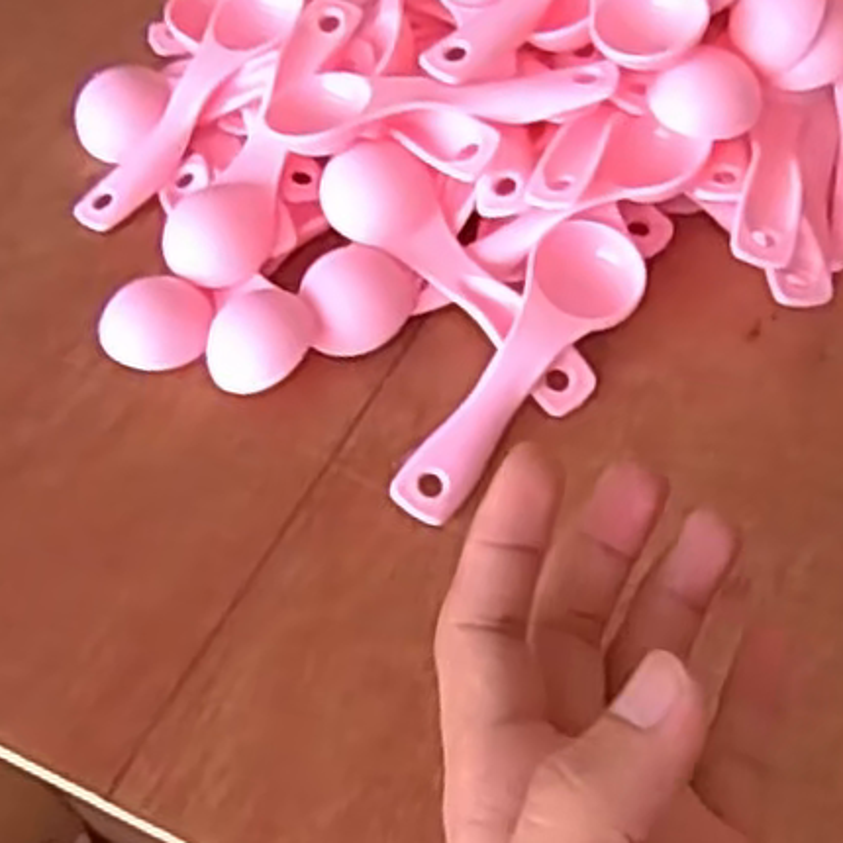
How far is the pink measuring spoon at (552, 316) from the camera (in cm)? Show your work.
Opposite edges: (622, 234), (390, 498)
Real span across the view: about 10.9 cm
Apparent span = sqrt((622 - 390)^2 + (498 - 234)^2) = 351 px
Focal length: about 1280 px
Distance from the camera = focal length * real span / apparent span = 1280 * 10.9 / 351 = 39.7 cm
